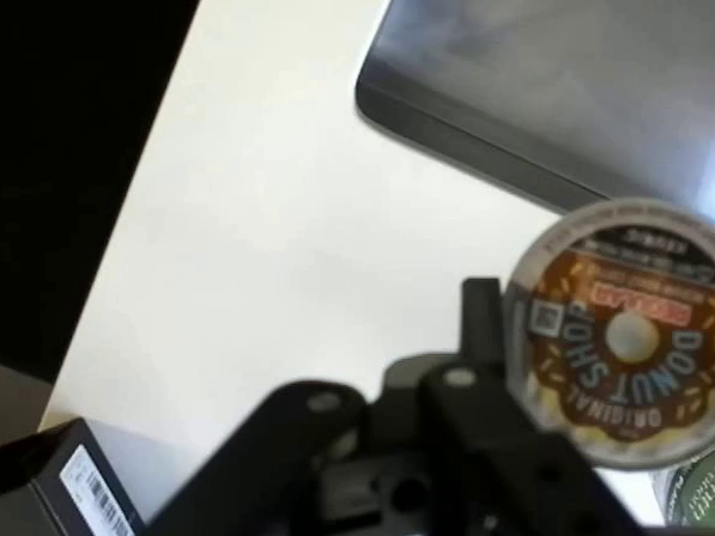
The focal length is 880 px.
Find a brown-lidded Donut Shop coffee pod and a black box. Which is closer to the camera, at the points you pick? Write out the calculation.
Brown-lidded Donut Shop coffee pod: pixel (634, 298), depth ≈ 16.0 cm
Black box: pixel (16, 525), depth ≈ 41.6 cm
Depths: 16.0 < 41.6
Answer: brown-lidded Donut Shop coffee pod
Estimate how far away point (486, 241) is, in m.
0.459
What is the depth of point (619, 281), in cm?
16.0
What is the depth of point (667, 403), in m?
0.159
